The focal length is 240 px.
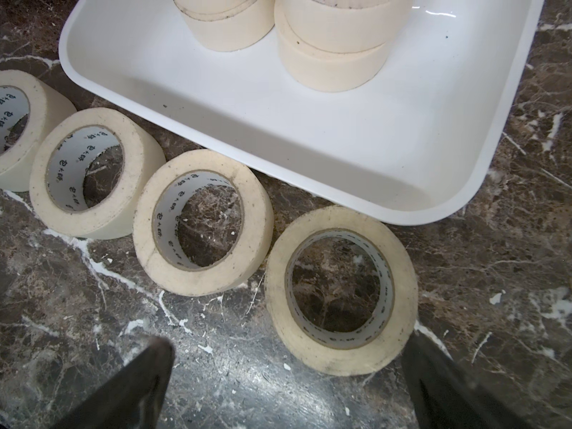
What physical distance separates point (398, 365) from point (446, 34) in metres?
0.300

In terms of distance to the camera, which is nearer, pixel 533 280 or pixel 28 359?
pixel 533 280

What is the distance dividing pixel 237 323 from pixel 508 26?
310 mm

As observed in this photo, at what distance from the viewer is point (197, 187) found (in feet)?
0.785

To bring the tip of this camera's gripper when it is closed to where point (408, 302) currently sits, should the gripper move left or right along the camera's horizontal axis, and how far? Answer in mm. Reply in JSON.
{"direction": "right", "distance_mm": 85}

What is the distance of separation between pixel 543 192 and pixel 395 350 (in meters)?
0.187

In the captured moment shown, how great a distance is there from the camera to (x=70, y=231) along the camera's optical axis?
0.215 meters

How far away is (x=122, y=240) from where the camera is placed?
0.811 feet

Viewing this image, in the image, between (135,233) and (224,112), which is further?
(224,112)

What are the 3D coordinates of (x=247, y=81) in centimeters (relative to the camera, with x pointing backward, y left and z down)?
(-26.1, 4.2, -13.5)

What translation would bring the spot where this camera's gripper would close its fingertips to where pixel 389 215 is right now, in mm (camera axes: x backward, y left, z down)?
(-51, -61, -50)

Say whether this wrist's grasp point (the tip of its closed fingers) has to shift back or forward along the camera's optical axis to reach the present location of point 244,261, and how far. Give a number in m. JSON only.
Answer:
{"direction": "forward", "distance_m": 0.095}

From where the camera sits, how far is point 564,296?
0.618 feet

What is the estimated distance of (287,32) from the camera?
21.6cm

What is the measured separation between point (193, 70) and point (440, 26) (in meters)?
0.267

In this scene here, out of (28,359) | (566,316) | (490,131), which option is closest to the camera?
(490,131)

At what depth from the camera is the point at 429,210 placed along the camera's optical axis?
0.144m

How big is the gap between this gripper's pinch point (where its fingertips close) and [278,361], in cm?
13.1

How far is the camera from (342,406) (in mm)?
195

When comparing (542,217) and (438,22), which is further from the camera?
(438,22)

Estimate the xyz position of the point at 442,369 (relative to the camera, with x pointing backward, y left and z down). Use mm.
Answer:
(-74, -49, 45)

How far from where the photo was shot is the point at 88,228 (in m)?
0.214

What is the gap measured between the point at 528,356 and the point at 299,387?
182mm

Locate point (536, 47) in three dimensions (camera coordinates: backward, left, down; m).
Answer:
(-0.231, -0.247, -0.154)

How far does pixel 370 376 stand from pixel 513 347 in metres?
0.114

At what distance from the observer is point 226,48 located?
265 millimetres

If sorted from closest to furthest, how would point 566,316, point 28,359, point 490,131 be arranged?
point 490,131
point 566,316
point 28,359
